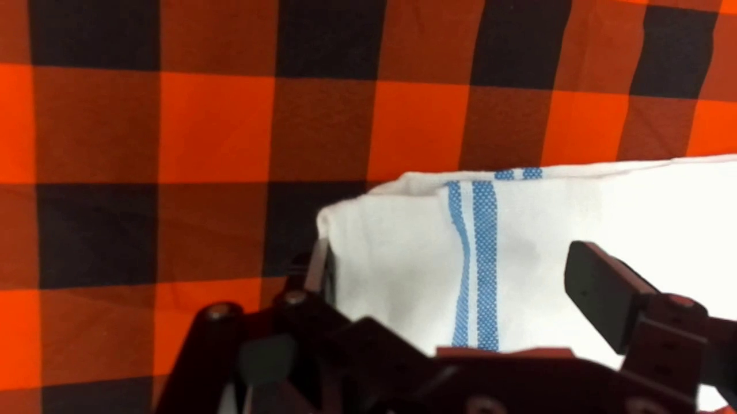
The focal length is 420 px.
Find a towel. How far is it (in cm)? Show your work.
Location: (535, 230)
Edge pixels: (519, 169), (530, 348)
Span in pixels = √((530 - 519)² + (348 - 169)²) = 179 px
Actual span ≈ 8.6 cm
Depth = focal length · actual span / span in pixels = 420 · 8.6 / 179 = 20.2 cm
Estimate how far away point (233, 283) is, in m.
0.174
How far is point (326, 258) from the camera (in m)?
0.148
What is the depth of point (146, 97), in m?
0.152
